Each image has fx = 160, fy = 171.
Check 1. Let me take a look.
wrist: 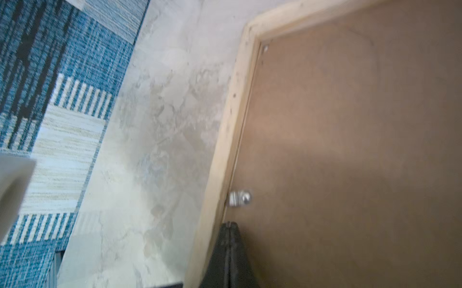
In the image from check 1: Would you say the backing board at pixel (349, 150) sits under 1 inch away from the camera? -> No
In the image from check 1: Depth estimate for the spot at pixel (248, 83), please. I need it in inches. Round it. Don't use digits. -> Five inches
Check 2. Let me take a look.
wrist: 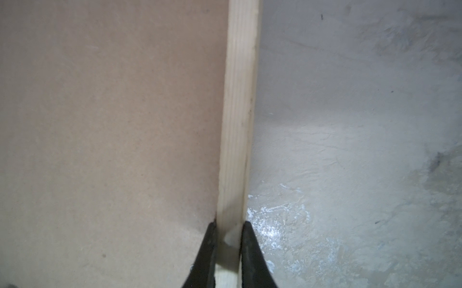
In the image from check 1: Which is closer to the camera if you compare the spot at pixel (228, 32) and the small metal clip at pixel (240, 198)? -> The small metal clip at pixel (240, 198)
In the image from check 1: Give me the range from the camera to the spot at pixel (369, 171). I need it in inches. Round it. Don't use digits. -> Three inches
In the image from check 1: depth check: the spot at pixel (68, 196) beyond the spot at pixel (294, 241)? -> Yes
